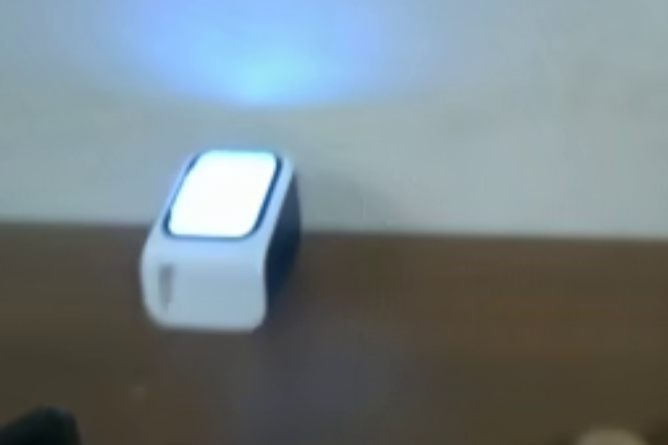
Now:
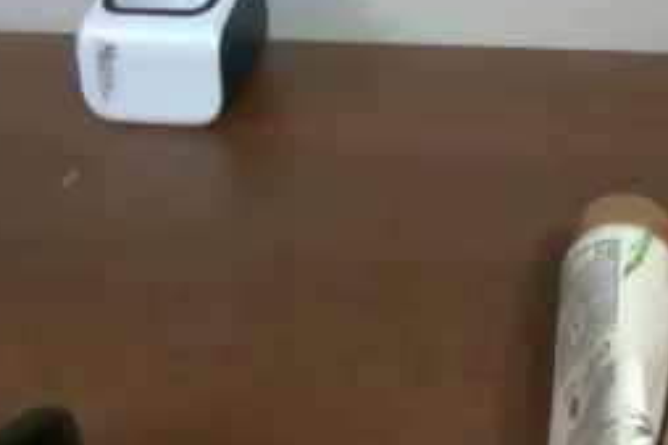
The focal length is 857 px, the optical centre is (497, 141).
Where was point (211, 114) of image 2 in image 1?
[257, 322]
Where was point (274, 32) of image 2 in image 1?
[307, 224]
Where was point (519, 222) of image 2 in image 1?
[523, 433]
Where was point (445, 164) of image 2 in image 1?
[459, 370]
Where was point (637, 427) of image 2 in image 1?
out of view
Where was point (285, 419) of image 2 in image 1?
out of view
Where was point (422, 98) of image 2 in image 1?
[437, 296]
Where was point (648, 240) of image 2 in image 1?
out of view
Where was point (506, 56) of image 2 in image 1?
[509, 246]
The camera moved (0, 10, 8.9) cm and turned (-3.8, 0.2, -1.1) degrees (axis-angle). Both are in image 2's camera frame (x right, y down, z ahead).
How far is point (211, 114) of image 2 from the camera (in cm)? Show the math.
In image 1: (257, 322)
Lens distortion: small
Without the rotation = (257, 322) rotated by (3.8, -0.2, 1.1) degrees = (254, 259)
Disparity in y = 259 − 114 = 145 px
Pixels from centre = 259 − 141 = 118 px
Depth = (focal length × move down − pixels from centre × move ahead) / disparity = (857 × 10 − 118 × 8.9) / 145 = (8570 − 1050.2) / 145 = 7519.8 / 145 = 51.9 cm
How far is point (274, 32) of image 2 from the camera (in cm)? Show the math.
In image 1: (307, 224)
Lens distortion: small
Without the rotation = (307, 224) rotated by (3.8, -0.2, 1.1) degrees = (304, 163)
Disparity in y = 163 − 32 = 131 px
Pixels from centre = 163 − 141 = 22 px
Depth = (focal length × move down − pixels from centre × move ahead) / disparity = (857 × 10 − 22 × 8.9) / 131 = (8570 − 195.8) / 131 = 8374.2 / 131 = 63.9 cm
